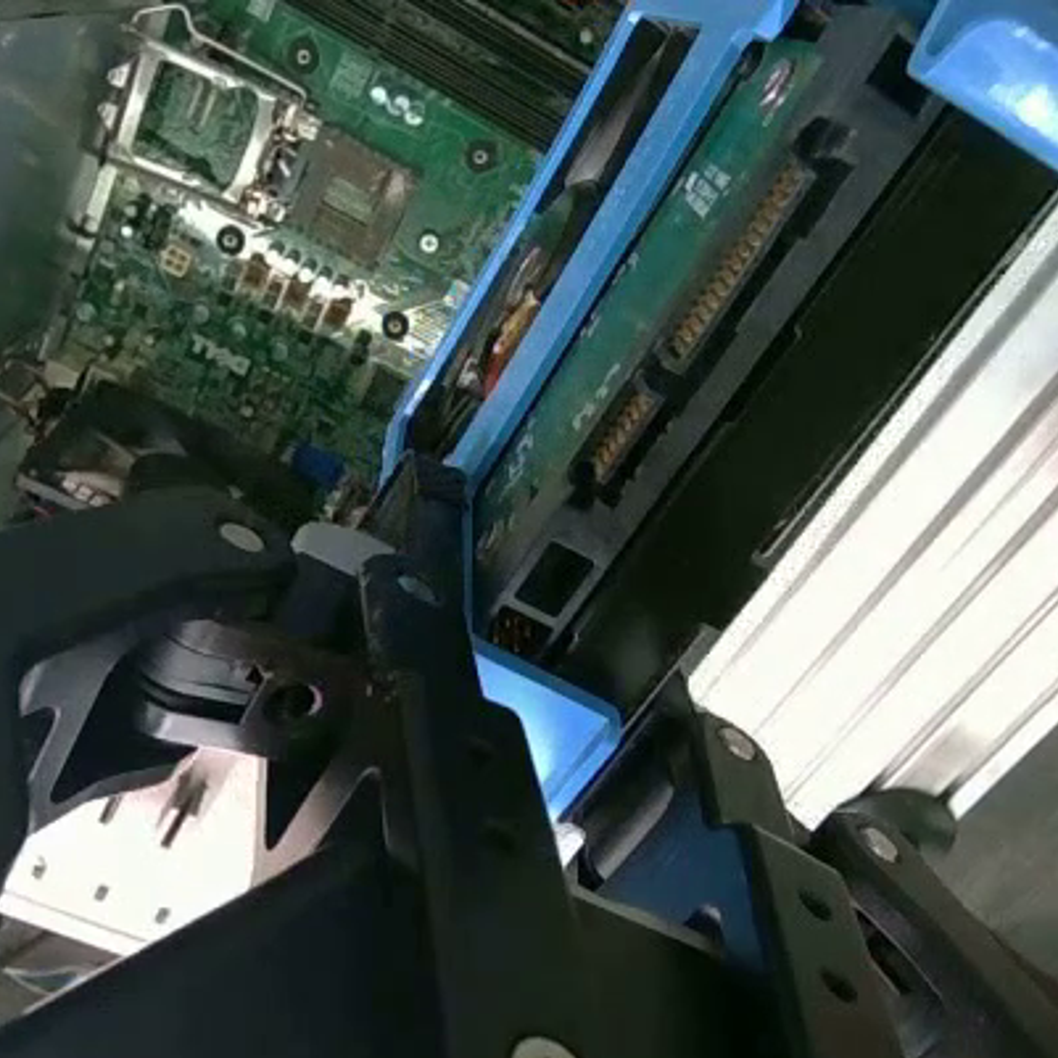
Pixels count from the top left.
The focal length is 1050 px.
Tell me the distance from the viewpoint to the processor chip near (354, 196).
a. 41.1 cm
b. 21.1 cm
a. 41.1 cm

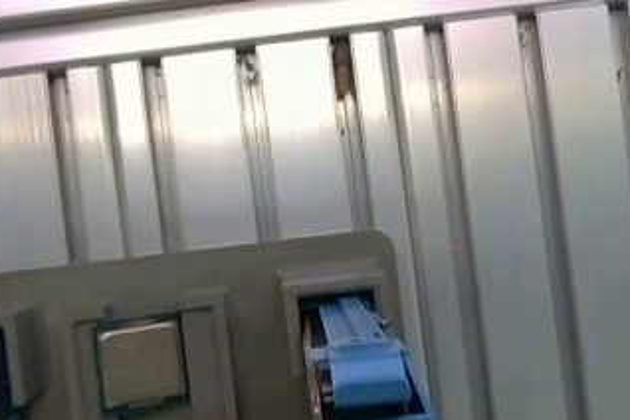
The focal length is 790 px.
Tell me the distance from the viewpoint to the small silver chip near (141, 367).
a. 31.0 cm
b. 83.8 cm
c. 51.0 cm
a. 31.0 cm

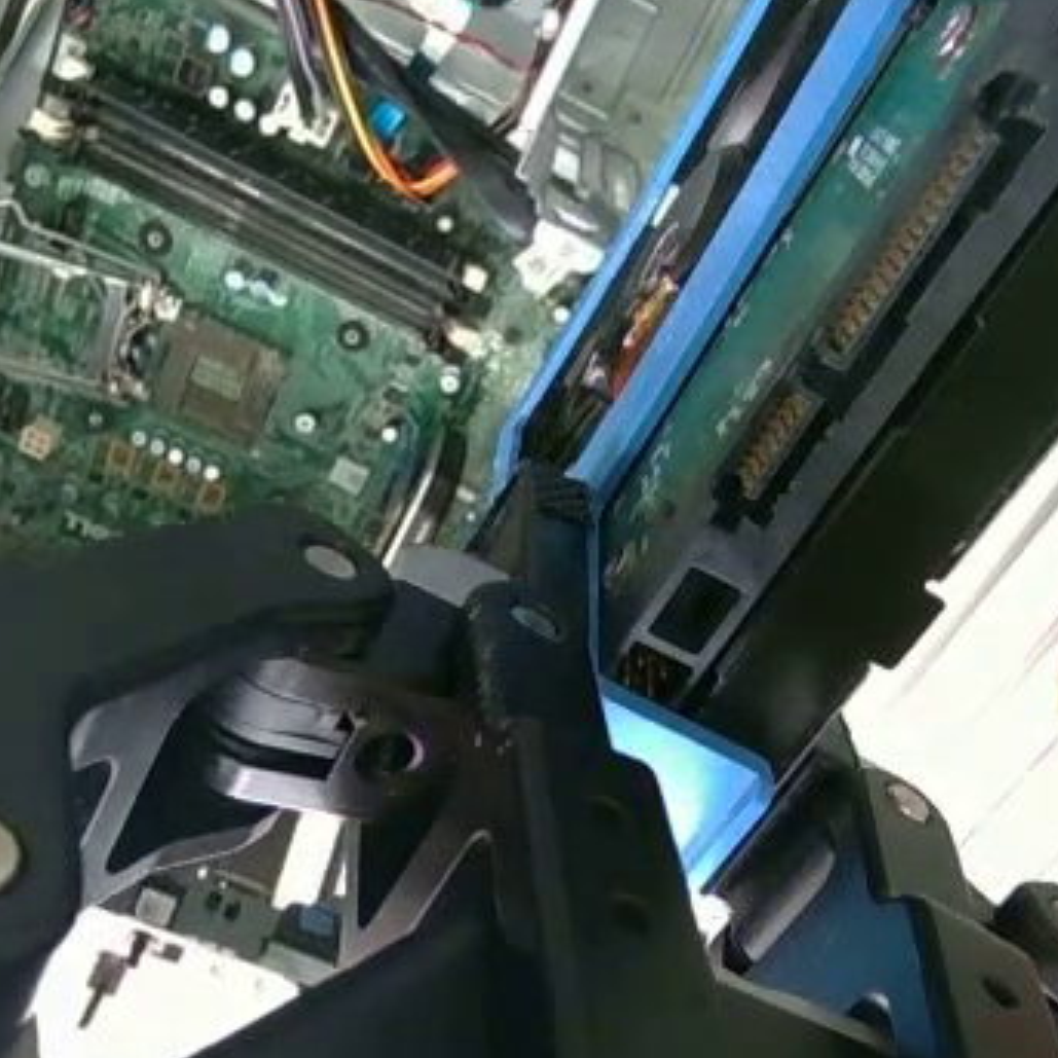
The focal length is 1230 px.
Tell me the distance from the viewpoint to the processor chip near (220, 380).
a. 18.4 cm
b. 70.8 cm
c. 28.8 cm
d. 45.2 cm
d. 45.2 cm

